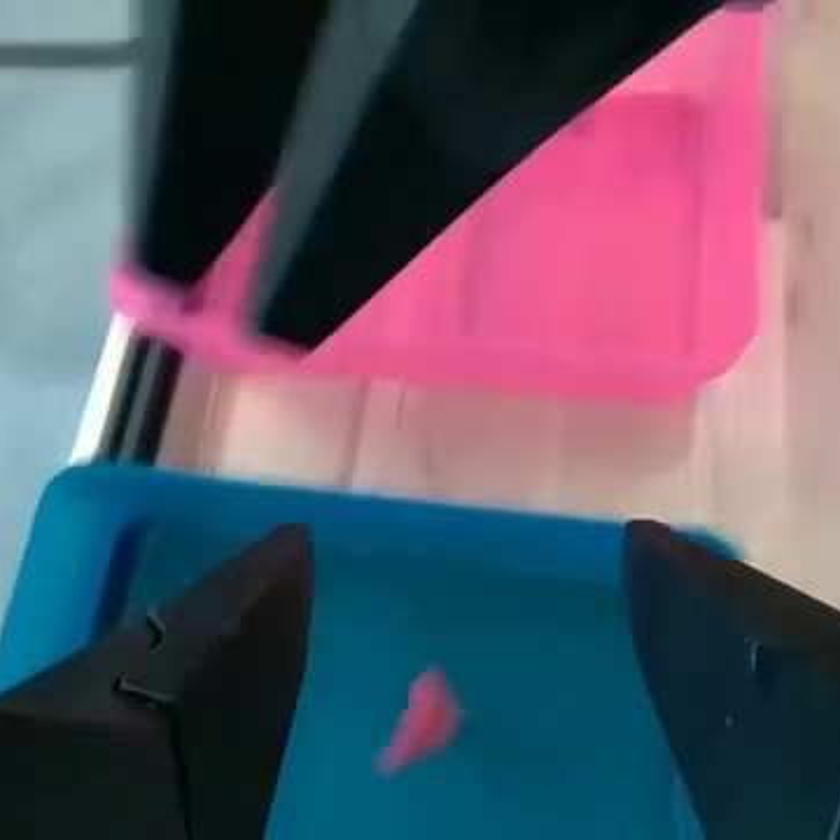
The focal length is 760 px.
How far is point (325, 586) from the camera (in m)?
0.322
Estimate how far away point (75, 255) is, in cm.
147.9
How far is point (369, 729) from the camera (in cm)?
30.0
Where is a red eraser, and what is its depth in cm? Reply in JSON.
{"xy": [414, 717], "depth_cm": 29.8}
